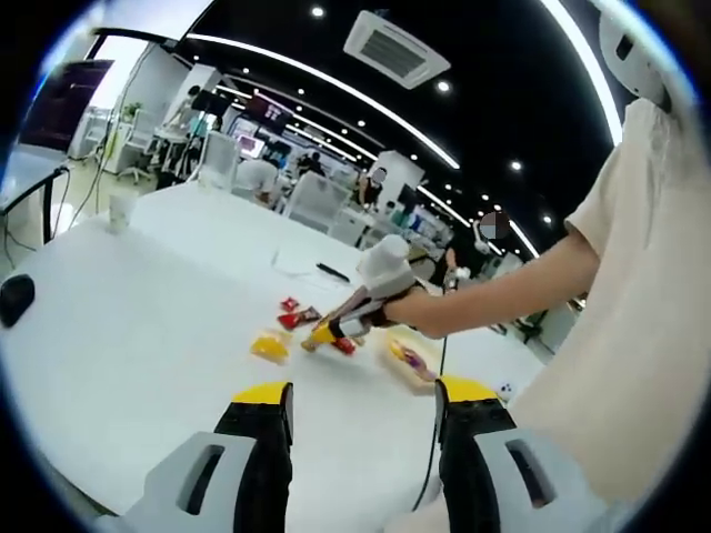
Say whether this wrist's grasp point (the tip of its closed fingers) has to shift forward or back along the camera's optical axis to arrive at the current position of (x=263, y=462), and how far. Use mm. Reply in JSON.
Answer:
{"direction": "back", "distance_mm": 74}

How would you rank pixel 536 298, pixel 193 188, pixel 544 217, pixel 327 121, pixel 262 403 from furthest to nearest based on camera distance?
1. pixel 327 121
2. pixel 544 217
3. pixel 193 188
4. pixel 536 298
5. pixel 262 403

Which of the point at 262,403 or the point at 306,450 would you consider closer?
the point at 262,403

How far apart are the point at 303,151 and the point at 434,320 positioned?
6.206m

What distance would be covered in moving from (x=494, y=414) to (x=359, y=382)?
0.333 meters

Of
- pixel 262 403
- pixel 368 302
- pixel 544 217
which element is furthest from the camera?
pixel 544 217

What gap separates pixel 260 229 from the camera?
774mm

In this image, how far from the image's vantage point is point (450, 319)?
0.289 metres

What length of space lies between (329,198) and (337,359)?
1.854m

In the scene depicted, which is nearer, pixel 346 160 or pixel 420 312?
pixel 420 312

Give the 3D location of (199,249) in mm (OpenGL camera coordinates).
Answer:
(-365, 52, -444)

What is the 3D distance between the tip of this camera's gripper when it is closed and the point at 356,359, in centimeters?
31.9

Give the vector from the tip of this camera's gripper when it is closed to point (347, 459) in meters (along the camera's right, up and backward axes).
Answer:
(-0.013, -0.175, -0.094)

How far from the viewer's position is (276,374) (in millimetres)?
292

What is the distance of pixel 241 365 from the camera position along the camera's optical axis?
269mm

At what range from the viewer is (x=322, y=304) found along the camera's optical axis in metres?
0.547

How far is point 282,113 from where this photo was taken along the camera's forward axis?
226.9 cm

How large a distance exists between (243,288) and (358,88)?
13.262 feet

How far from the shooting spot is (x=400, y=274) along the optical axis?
12.00 inches

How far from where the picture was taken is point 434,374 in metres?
0.471

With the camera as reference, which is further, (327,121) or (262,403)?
(327,121)

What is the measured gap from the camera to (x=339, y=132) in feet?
17.101

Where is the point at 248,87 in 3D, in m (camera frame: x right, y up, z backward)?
(-2.933, 4.853, -4.221)

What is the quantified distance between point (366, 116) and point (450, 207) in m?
2.884

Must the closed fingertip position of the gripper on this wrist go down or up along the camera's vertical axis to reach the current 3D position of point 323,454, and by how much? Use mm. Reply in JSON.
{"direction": "down", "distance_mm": 162}

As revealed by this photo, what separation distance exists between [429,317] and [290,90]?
6.087 metres

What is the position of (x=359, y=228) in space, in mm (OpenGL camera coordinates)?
(-10, 565, -2993)
